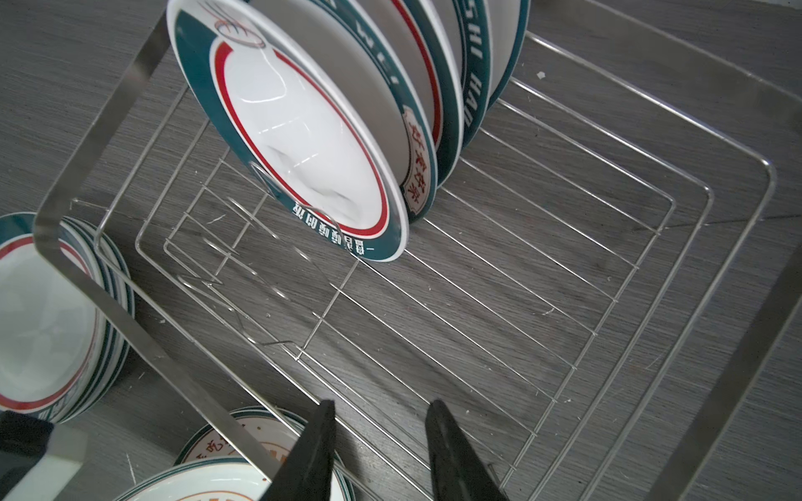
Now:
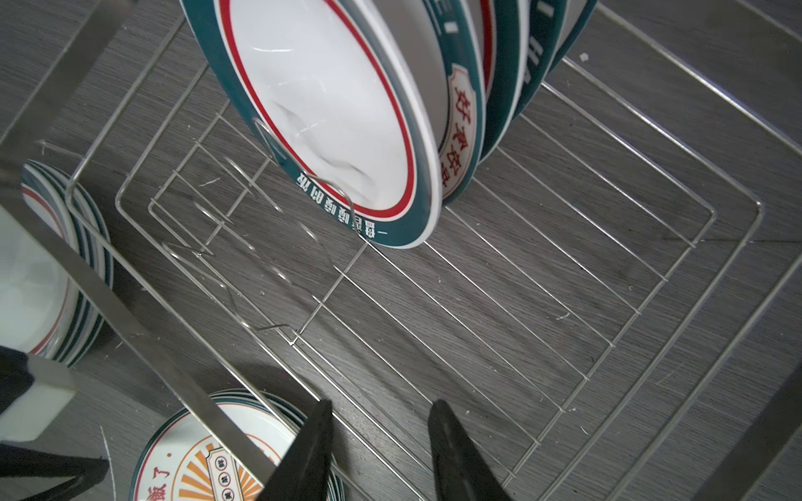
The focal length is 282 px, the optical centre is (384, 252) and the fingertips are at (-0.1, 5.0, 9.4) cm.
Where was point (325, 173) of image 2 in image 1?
[315, 201]
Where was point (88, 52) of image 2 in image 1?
[112, 121]
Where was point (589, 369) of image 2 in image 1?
[575, 359]
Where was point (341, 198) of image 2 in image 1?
[332, 222]
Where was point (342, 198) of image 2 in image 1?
[332, 222]
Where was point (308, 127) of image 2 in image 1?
[299, 163]
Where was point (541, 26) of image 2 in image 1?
[476, 64]
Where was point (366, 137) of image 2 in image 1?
[344, 167]
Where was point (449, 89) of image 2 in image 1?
[405, 124]
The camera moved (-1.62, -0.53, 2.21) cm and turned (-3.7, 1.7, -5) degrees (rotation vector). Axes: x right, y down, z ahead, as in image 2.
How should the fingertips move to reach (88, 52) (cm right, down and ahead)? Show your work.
Match in image 1: (112, 121)
Lens distortion: small, but non-square pixels can throw off triangulation
Depth ~ 17.0 cm
Right of the camera ~ -17.8 cm
Down from the camera ~ -11.4 cm
From the fingertips = (right, down, depth) - fingertips = (-17.8, -11.4, 17.0) - (-0.1, 5.0, 9.4) = (-17.7, -16.4, 7.6) cm
Would closing now pinch that exact spot? no
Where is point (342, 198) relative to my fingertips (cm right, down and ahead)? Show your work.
Match in image 1: (332, 222)
Lens distortion: small
Corrected for the turn = (332, 222) rotated by (3.7, -1.7, 5) degrees = (326, 198)
Shift in x = 326 - 342 = -16 px
Pixels from centre = 326 - 384 = -58 px
Depth = (focal length * move right - pixels from centre * move ahead) / shift = (282 * (-1.62) - (-58) * 2.21) / (-16) = (-456.84 - (-128.18)) / (-16) = -328.66 / (-16) = 20.5 cm
Right of the camera ~ -3.1 cm
Down from the camera ~ -3.7 cm
From the fingertips = (right, down, depth) - fingertips = (-3.1, -3.7, 20.5) - (-0.1, 5.0, 9.4) = (-3.0, -8.7, 11.1) cm
Would closing now pinch that exact spot? no
